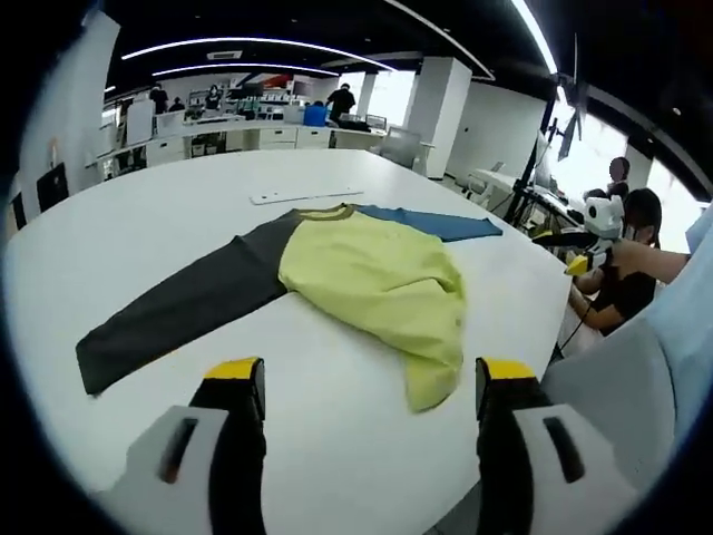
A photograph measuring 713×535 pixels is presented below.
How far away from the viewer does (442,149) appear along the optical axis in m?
4.034

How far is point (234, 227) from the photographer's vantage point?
36.1 cm

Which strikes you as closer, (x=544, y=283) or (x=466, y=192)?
(x=544, y=283)

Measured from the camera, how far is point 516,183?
33.87 inches

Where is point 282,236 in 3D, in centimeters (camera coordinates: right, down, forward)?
(-13.7, -3.9, 35.9)

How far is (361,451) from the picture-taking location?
0.467ft

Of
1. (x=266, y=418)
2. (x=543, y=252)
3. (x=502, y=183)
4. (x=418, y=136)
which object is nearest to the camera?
(x=266, y=418)

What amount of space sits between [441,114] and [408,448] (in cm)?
455.0

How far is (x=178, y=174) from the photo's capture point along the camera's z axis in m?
0.546

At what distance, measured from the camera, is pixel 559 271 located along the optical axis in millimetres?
510

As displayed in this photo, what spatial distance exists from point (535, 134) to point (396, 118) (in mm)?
3164

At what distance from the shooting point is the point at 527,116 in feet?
10.273

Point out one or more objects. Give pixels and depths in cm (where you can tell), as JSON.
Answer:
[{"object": "big white round table", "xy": [167, 212]}, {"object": "thin white strip", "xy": [306, 196], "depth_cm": 52.2}, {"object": "grey sleeve", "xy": [178, 307], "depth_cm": 20.5}]

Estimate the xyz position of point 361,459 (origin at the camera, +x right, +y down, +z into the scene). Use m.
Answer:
(-0.005, 0.157, 0.137)

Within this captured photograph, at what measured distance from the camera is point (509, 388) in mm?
71

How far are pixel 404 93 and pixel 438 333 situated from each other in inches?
232.39

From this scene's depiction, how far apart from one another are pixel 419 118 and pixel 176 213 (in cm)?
453.1

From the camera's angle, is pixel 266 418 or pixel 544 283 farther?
pixel 544 283
